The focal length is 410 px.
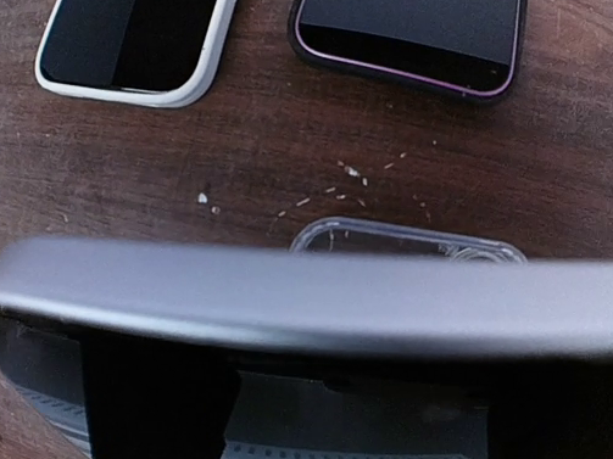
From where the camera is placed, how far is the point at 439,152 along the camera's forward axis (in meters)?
0.127

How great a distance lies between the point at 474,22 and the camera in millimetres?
114

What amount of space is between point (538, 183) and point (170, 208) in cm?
12.4

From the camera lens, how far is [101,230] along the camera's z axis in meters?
0.135

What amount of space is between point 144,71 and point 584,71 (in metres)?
0.158

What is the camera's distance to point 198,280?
41 millimetres

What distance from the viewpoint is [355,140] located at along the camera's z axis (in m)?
0.129

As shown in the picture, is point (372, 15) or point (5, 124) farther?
point (5, 124)

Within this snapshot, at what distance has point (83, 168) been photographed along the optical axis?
13.6 centimetres

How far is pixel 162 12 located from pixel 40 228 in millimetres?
92

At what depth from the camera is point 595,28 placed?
0.399 ft

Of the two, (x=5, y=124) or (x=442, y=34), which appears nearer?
(x=442, y=34)

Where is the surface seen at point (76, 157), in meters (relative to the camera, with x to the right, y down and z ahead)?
(-0.086, -0.026, 0.137)

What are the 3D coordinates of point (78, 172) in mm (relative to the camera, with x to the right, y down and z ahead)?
(-84, -21, 136)

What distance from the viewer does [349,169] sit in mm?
129

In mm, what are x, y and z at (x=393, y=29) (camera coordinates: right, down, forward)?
(26, -62, 117)

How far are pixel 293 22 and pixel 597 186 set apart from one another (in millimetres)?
119

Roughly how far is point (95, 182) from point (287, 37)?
0.085m

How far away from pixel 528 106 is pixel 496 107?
0.012 meters

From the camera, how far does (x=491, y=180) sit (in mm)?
125
